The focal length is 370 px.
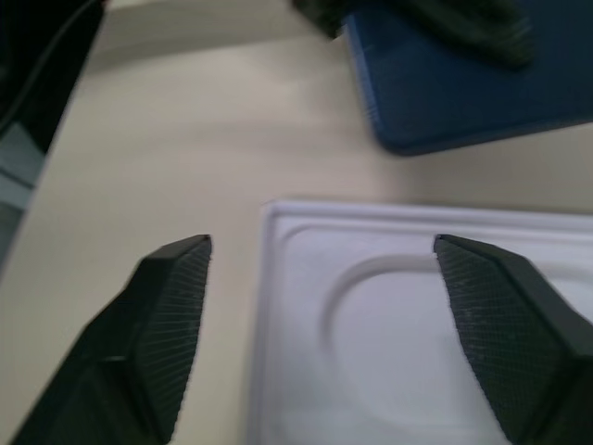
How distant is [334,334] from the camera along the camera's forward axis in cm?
14.4

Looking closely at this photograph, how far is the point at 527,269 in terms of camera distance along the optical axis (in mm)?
72

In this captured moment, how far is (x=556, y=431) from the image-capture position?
0.196 ft

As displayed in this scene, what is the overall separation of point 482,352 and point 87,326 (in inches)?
3.08

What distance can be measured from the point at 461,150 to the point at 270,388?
136 millimetres

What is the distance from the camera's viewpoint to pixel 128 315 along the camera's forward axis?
6.3 centimetres

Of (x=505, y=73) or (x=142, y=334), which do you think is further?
(x=505, y=73)

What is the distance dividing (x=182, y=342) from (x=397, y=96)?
13.0 cm

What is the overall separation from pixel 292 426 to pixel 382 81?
0.141m

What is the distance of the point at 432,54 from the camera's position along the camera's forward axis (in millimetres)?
155

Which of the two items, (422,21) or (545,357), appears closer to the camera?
(545,357)

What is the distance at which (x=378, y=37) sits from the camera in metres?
0.160

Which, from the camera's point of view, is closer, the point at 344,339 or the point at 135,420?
the point at 135,420

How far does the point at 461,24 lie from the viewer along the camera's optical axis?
14.8 centimetres

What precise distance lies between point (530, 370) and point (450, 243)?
0.126 feet

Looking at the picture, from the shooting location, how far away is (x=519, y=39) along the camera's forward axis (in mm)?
148

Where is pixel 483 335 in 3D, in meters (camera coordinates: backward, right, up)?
(-0.077, 0.041, -0.024)

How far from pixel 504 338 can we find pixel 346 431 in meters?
0.079

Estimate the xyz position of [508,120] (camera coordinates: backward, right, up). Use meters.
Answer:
(-0.149, 0.089, 0.042)

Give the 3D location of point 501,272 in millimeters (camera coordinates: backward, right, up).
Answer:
(-72, 42, -10)

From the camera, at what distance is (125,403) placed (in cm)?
6.1
